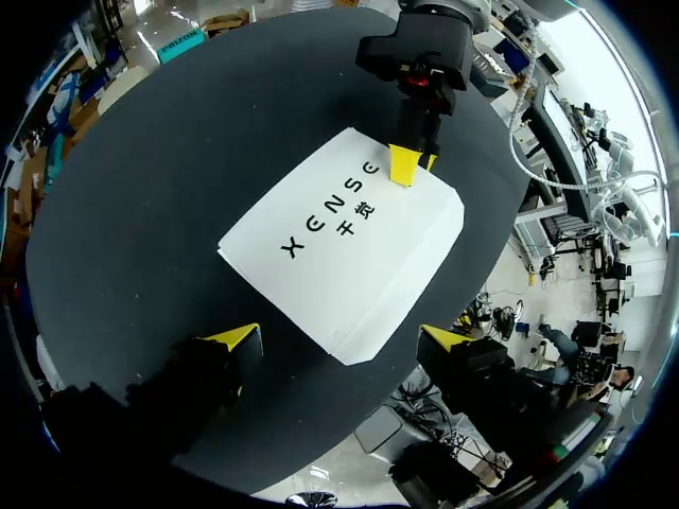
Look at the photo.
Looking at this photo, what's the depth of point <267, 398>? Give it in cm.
21.0 centimetres from the camera.
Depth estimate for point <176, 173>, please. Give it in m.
About 0.213 metres.
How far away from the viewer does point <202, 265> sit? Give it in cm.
About 21.3 centimetres from the camera.
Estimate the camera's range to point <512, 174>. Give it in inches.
It's 14.6 inches away.
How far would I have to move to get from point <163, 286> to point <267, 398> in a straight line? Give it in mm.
Roughly 178 millimetres.
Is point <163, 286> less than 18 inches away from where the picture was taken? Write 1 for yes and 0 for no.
1
